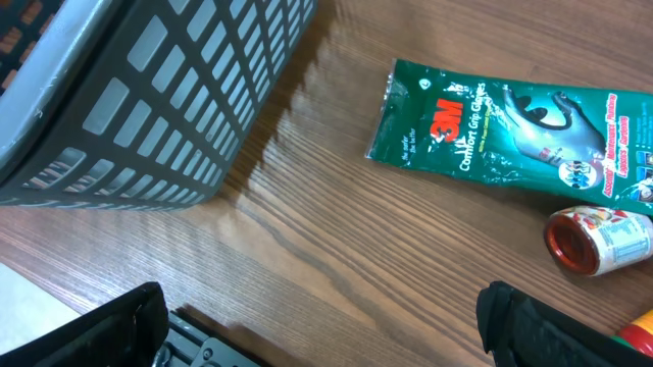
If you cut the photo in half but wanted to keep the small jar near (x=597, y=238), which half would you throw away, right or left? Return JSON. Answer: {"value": "left"}
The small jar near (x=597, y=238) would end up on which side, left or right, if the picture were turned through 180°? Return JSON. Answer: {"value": "left"}
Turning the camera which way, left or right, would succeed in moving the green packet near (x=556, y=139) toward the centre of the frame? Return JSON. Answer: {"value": "right"}
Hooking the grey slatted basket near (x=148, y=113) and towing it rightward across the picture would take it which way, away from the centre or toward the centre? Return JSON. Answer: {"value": "toward the centre"}
